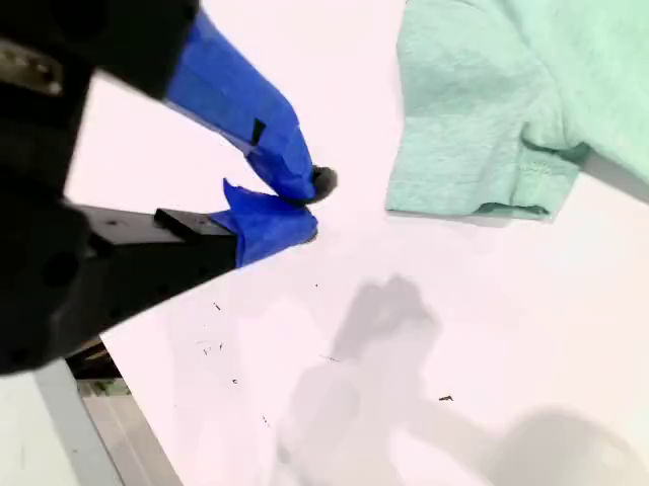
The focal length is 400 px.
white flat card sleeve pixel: white flat card sleeve not visible
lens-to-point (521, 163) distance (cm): 13
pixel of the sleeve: (466, 132)
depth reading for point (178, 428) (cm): 22
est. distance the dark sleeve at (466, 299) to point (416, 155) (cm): no dark sleeve in this image
